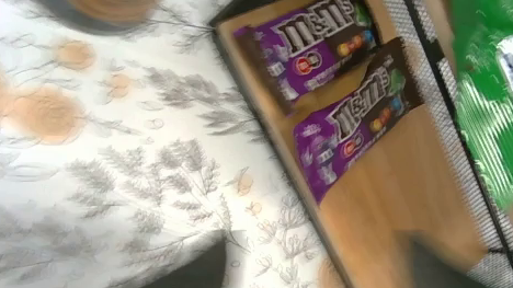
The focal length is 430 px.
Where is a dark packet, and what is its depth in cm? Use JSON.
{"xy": [297, 50], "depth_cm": 29.3}
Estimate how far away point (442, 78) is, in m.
0.181
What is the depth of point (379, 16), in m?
0.355
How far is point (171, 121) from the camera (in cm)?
27.2
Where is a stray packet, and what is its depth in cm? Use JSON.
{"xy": [337, 133], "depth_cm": 29.7}
